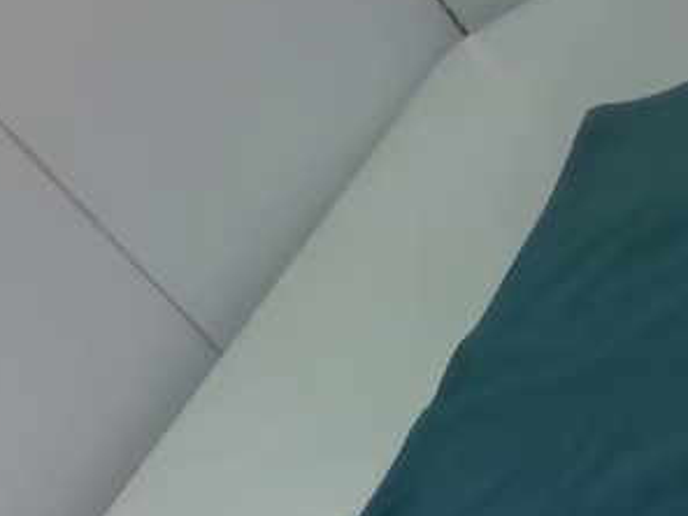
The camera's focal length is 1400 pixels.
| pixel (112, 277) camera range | 1014 millimetres |
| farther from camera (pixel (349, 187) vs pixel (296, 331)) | pixel (349, 187) |
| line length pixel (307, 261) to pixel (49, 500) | 254 millimetres |
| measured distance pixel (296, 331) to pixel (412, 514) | 339 millimetres |
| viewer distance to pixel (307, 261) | 1044 millimetres |
